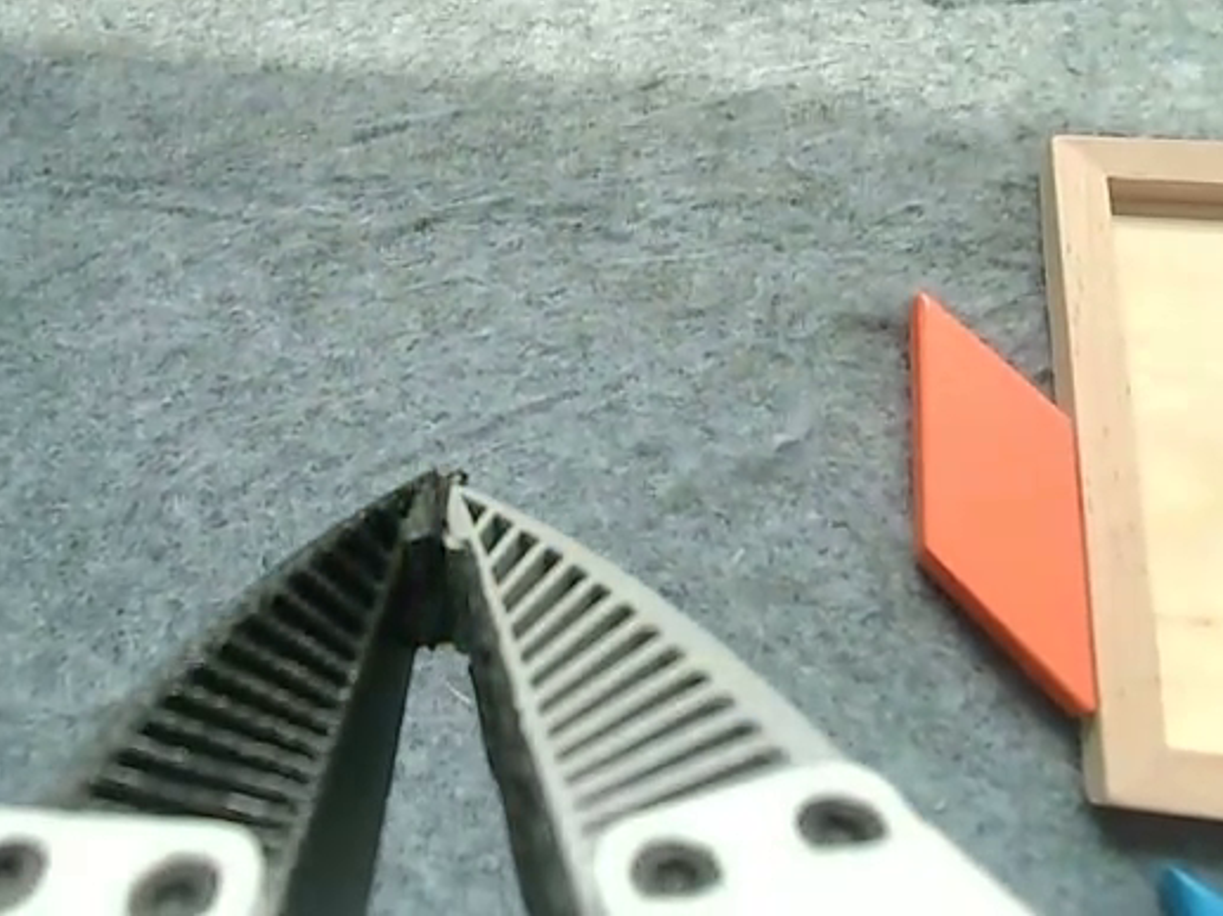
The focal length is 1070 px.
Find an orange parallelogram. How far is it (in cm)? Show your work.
Pixel: (992, 493)
Opposite edges: (914, 510), (1079, 498)
Apparent span = √((1079 − 914)² + (510 − 498)²) = 165 px
Real span ≈ 2.6 cm
Depth = focal length × real span ÷ apparent span = 1070 × 2.6 ÷ 165 = 16.9 cm
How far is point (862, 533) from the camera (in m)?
0.19
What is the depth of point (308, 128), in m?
0.23
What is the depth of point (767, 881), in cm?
7.0
